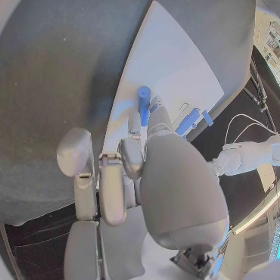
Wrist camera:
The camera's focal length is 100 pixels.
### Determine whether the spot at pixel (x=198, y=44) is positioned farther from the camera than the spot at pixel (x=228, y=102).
No.

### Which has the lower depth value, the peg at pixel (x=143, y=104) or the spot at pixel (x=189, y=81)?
The peg at pixel (x=143, y=104).

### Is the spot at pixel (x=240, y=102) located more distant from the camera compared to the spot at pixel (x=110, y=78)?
Yes.

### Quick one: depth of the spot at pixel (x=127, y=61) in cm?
7.8 cm.

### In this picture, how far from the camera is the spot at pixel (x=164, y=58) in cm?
8.7 cm.

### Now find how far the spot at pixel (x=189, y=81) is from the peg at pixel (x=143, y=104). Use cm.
8.7 cm.

